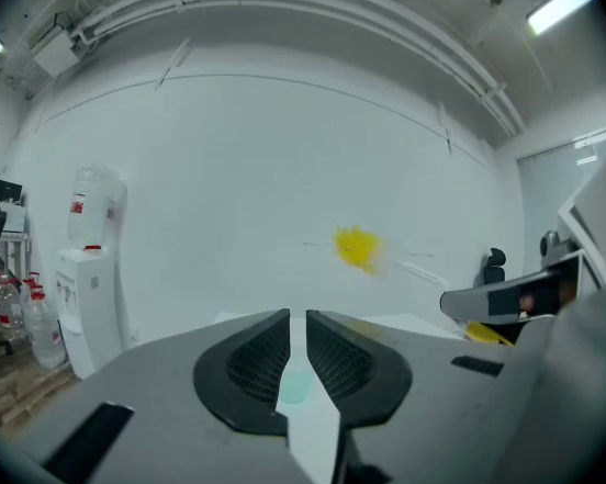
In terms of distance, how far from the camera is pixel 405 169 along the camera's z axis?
992mm

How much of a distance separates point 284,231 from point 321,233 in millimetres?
194

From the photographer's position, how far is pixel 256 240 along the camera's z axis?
0.819 metres

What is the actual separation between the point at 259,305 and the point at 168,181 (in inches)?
33.22

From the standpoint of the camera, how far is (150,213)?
708mm

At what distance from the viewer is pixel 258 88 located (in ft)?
2.632

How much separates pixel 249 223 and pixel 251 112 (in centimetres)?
68.0

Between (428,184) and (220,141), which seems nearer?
(220,141)

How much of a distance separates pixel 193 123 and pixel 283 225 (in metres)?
0.837

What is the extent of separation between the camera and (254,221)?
81.7cm

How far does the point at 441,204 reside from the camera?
3.488 feet

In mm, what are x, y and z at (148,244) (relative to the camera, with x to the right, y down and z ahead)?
(-843, 24, 707)

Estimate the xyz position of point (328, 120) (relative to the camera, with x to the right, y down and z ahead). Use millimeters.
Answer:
(168, -766, 887)

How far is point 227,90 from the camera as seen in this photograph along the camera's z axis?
2.513ft

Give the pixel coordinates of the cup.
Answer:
(294,386)

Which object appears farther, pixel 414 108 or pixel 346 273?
pixel 414 108

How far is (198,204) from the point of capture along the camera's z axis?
2.496ft
